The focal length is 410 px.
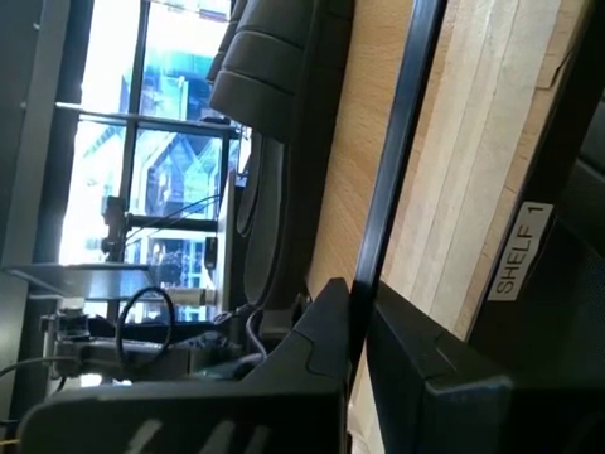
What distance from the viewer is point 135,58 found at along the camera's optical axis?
337.4cm

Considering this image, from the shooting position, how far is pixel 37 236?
3154mm

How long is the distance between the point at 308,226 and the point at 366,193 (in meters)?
0.071

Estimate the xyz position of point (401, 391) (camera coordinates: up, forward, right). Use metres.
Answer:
(-0.028, 0.068, 0.017)

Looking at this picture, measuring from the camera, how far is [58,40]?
10.692 feet

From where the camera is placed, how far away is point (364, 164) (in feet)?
0.671

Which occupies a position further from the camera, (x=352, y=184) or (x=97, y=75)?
(x=97, y=75)

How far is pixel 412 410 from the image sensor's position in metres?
0.062

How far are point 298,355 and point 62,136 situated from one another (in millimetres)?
3743

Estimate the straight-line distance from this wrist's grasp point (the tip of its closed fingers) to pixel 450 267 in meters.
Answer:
0.026

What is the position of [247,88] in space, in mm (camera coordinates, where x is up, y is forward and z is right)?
(76, 226, -30)

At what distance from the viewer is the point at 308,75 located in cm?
22.4

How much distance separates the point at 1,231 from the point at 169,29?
202.0 centimetres

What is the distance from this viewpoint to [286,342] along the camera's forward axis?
7.0 cm

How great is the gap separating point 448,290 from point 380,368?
0.134 ft

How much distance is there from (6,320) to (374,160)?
3.655 meters

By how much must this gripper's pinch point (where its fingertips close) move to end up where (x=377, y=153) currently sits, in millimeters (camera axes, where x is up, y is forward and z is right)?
(54, 85, 20)

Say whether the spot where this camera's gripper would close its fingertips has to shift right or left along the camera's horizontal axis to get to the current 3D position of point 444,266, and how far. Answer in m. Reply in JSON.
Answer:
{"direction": "right", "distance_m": 0.024}

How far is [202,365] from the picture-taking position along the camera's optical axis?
392 mm

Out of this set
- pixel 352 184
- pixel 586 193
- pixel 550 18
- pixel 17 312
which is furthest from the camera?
pixel 17 312

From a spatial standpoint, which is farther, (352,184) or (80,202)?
(80,202)

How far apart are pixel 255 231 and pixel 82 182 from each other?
3.417m

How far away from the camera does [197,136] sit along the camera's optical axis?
11.461ft

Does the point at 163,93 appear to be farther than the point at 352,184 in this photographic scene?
Yes

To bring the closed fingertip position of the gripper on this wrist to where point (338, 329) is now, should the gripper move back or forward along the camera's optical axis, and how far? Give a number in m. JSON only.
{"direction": "back", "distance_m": 0.033}

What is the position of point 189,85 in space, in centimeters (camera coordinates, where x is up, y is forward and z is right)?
(118.8, 348.0, -94.0)

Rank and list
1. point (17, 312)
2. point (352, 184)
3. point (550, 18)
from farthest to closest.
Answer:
point (17, 312)
point (352, 184)
point (550, 18)
